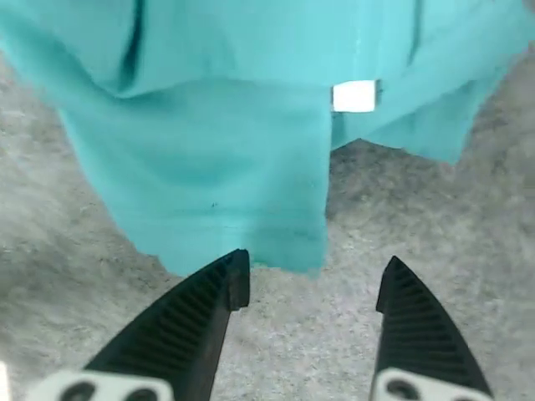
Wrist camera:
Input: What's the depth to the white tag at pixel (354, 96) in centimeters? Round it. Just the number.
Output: 12
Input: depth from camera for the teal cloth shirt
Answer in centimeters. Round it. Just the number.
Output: 13
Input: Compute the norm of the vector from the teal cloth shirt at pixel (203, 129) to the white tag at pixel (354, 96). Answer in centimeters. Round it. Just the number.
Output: 5
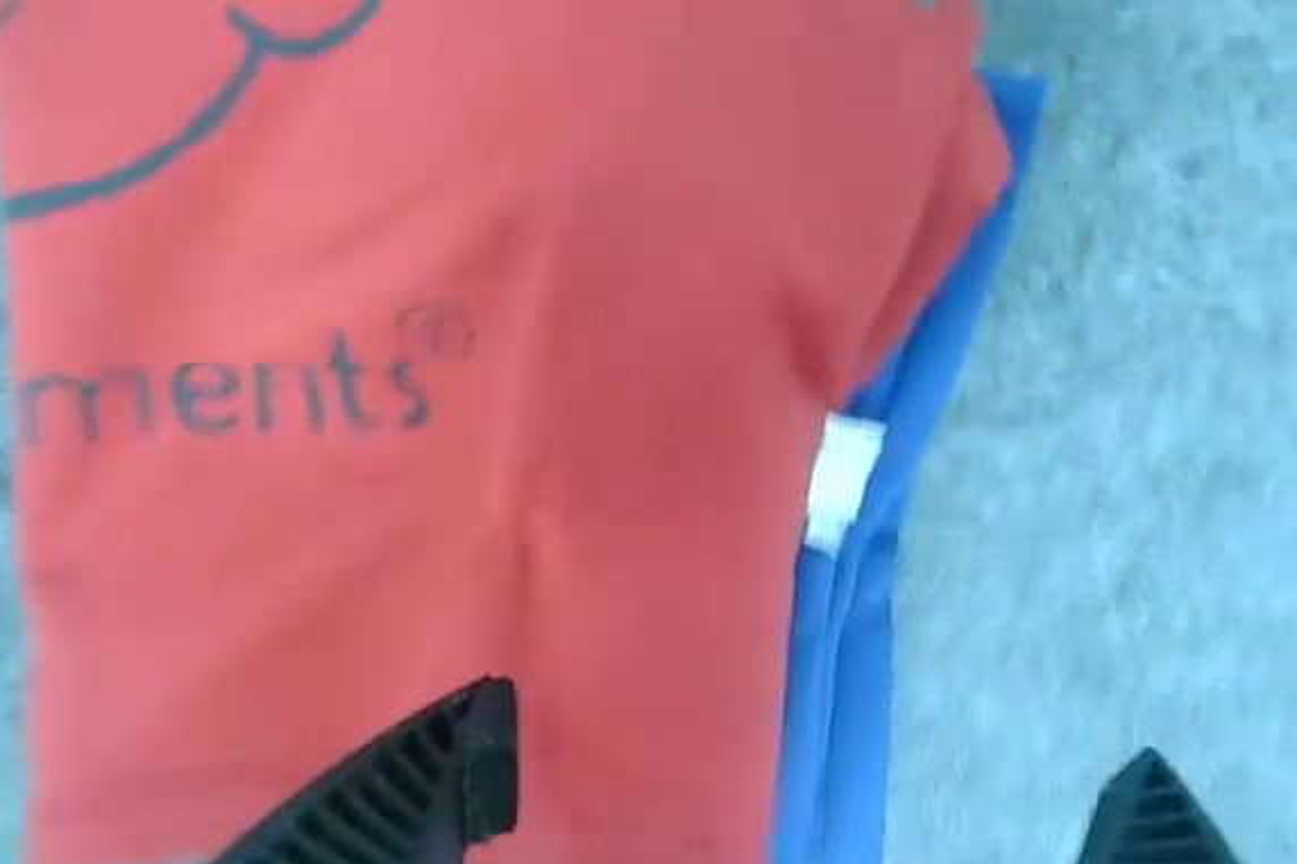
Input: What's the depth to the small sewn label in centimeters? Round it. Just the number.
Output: 17
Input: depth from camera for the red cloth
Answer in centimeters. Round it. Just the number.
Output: 16
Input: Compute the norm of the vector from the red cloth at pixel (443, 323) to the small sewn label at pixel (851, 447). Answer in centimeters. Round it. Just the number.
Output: 7
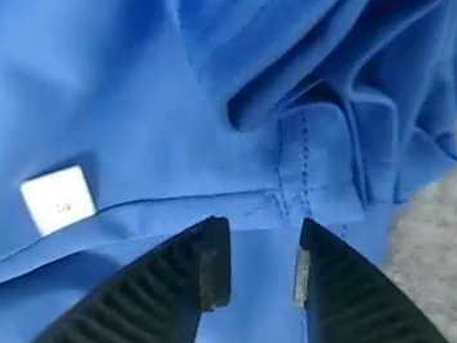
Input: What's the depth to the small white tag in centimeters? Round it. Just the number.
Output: 16
